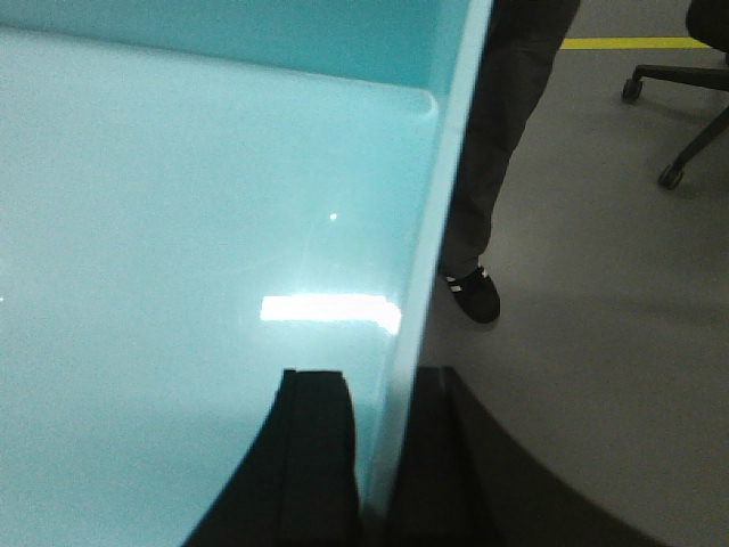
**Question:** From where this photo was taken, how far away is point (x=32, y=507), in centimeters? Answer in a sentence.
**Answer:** The camera sees point (x=32, y=507) at a depth of 17.7 cm.

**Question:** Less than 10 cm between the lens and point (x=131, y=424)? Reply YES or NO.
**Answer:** NO

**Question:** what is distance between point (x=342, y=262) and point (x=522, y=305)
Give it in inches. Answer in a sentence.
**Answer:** The distance separating point (x=342, y=262) and point (x=522, y=305) is roughly 47.3 in.

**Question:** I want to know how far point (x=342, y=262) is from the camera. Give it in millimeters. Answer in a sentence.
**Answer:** Relative to the camera, point (x=342, y=262) sits at a depth of 191 mm.

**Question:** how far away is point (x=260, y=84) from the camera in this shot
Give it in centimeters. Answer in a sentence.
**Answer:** Looking through the camera, point (x=260, y=84) is about 21.7 cm away.

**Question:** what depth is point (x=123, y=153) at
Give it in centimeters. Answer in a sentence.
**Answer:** Point (x=123, y=153) has a depth from the camera of 19.2 cm.

